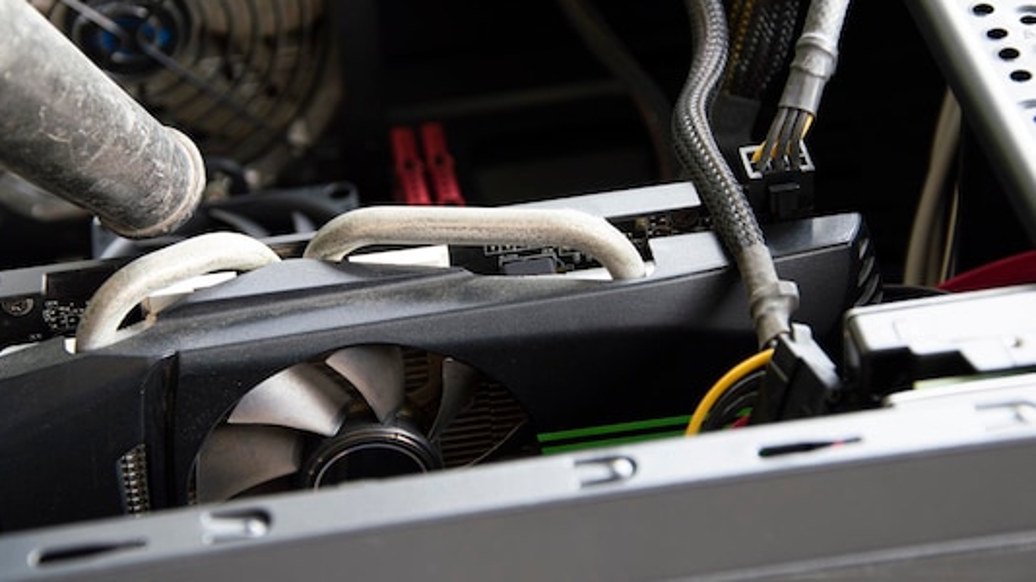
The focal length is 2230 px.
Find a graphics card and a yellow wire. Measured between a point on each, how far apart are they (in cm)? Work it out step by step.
Graphics card: at (383, 373), depth ≈ 57.8 cm
Yellow wire: at (726, 387), depth ≈ 54.6 cm
Difference in the image plane ≈ 8.5 cm
Depth difference = 57.8 - 54.6 = 3.2 cm
Total distance = √(difference in the image plane² + depth difference²) = √(8.5² + 3.2²) = 9.1 cm
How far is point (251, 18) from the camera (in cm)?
77.4
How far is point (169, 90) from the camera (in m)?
0.784
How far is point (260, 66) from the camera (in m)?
0.787
